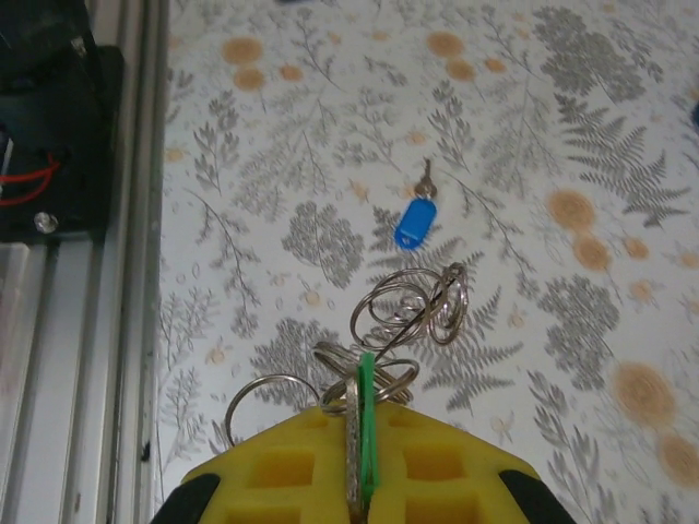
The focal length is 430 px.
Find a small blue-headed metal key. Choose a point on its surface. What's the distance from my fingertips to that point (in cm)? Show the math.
Where the fingertips would meet: at (358, 424), depth: about 9.3 cm
Small blue-headed metal key: at (416, 223), depth: about 32.2 cm
Ahead = object depth - fingertip depth = 32.2 - 9.3 = 22.9 cm
Right of the fingertips: about 4.7 cm
Down from the fingertips: about -6.5 cm
Total distance = sqrt(ahead^2 + right^2 + down^2) = sqrt(22.9^2 + 4.7^2 + (-6.5)^2) = 24.3 cm
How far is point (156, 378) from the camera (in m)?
0.261
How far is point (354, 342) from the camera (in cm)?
28.3
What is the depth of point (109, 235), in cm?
30.2
